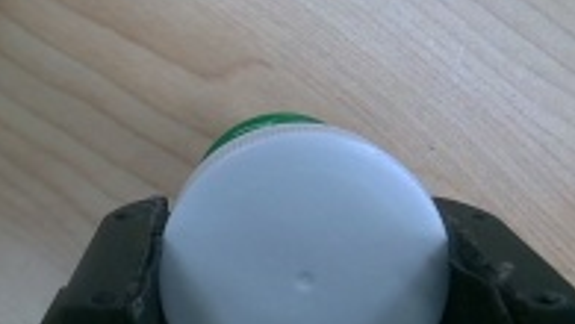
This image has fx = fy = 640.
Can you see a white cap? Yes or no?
yes
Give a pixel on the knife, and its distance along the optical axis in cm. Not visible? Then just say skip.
skip
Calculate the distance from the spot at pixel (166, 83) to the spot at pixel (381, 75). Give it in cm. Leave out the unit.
6.0
